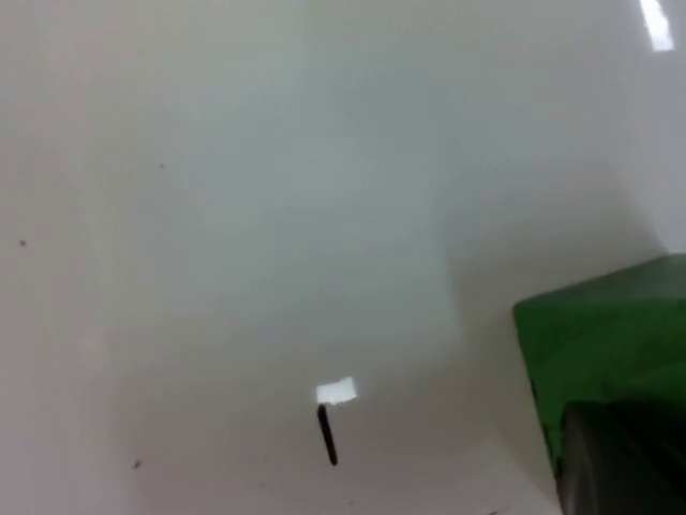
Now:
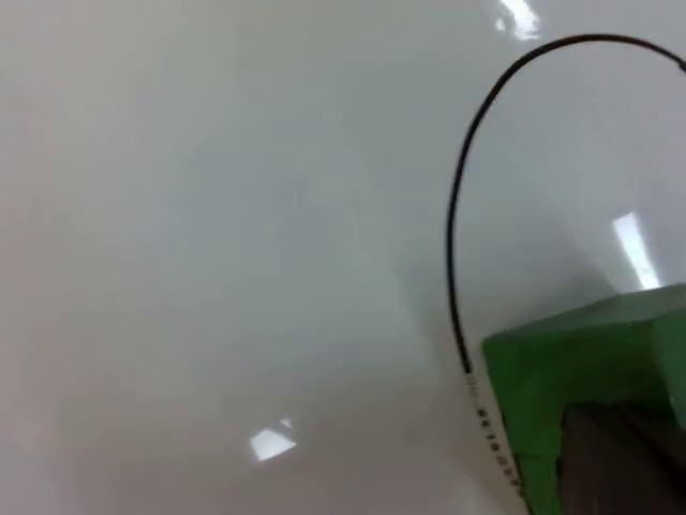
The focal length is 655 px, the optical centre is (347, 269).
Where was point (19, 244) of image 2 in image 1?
[451, 95]
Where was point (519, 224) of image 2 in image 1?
out of view
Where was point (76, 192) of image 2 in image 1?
[494, 63]
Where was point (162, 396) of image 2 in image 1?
[531, 244]
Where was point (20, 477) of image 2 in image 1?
[430, 276]
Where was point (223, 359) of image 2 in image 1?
[577, 229]
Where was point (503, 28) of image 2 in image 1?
out of view
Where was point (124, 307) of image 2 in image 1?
[514, 165]
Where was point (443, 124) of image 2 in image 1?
out of view
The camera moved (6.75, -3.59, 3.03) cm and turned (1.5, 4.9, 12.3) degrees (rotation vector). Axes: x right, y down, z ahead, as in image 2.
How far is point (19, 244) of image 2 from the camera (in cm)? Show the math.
In image 1: (451, 95)
Lens distortion: small
Without the rotation = (451, 95) rotated by (-1.5, -4.9, -12.3) degrees = (357, 102)
Disparity in x = 357 − 19 = 338 px
Pixels from centre = 357 − 347 = 10 px
Depth = (focal length × move right − pixels from centre × move ahead) / disparity = (655 × 6.75 − 10 × 3.03) / 338 = (4421.25 − 30.3) / 338 = 4390.95 / 338 = 13.0 cm
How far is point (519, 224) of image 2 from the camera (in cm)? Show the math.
In image 1: out of view, so can't triangulate
Depth by eye ≈ 17.9 cm
